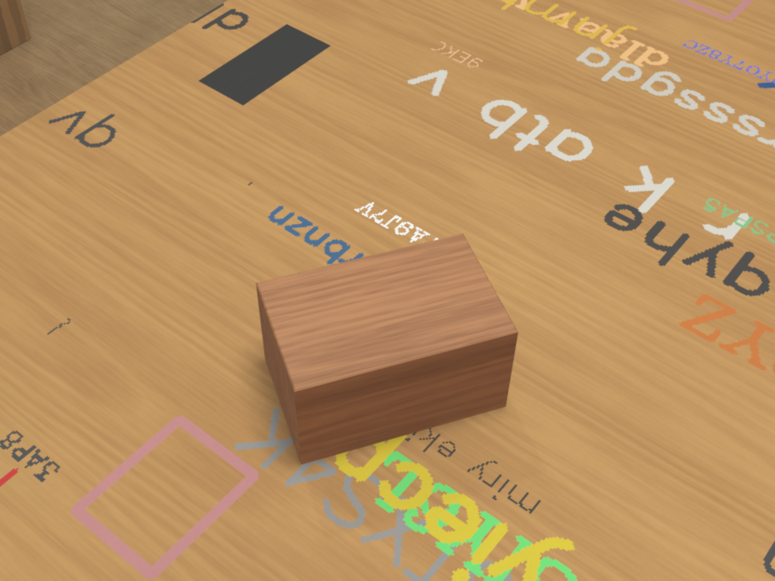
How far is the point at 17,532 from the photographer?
22.1cm

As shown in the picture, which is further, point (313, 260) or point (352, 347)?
point (313, 260)

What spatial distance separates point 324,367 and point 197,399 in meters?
0.044

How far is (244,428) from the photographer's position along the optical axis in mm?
240

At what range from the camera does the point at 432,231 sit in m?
0.285

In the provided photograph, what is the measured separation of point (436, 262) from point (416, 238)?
0.046 meters

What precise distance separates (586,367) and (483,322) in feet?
0.135

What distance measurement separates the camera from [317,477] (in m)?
0.231

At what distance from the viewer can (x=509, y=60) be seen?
33.9 cm

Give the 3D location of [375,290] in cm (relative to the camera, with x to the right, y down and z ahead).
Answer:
(-0.3, 0.0, 23.1)

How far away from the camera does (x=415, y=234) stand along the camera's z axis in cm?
28.4

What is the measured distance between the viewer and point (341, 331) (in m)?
0.223

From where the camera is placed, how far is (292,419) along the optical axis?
22.8 cm

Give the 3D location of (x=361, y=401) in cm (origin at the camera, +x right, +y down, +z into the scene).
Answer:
(-0.6, 2.4, 22.3)

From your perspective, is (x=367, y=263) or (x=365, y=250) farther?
(x=365, y=250)

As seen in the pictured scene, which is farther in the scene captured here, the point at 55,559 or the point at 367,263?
the point at 367,263

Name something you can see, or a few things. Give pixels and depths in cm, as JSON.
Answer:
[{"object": "block", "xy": [385, 346], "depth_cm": 22.1}]
